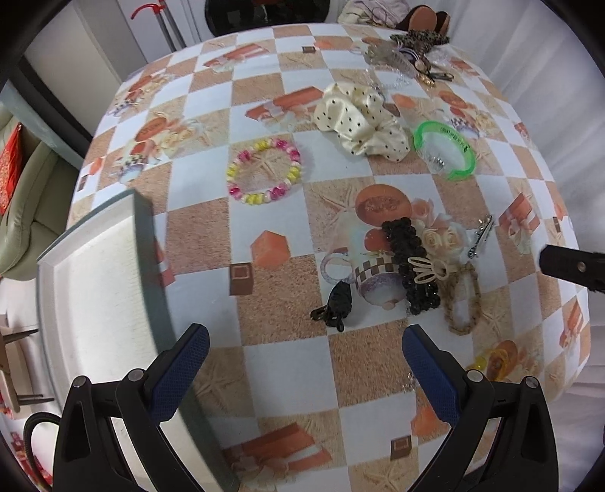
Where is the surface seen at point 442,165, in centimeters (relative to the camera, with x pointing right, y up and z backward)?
(14.0, 9.5, -19.3)

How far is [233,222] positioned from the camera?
19.1 cm

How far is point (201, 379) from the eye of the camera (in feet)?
0.53

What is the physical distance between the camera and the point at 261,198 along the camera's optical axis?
0.19 m

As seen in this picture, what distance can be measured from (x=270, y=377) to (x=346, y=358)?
6.0 centimetres

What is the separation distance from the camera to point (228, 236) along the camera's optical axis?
0.19 meters

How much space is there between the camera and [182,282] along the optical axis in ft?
0.59

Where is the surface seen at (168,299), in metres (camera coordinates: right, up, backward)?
(-0.119, -0.035, -0.176)

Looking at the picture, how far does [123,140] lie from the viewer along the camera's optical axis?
0.22 meters

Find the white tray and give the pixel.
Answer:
(94,288)

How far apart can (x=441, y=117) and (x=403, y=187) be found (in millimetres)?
145

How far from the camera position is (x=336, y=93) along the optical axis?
16.7cm

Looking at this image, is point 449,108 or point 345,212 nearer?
point 345,212

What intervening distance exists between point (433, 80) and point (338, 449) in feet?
1.58

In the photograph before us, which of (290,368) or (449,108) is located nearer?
(290,368)

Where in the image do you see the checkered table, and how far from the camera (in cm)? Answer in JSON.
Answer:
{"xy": [287, 363], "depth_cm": 16.5}

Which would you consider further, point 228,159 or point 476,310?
point 228,159

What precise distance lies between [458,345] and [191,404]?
23.1cm

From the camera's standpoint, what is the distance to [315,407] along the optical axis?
0.514ft
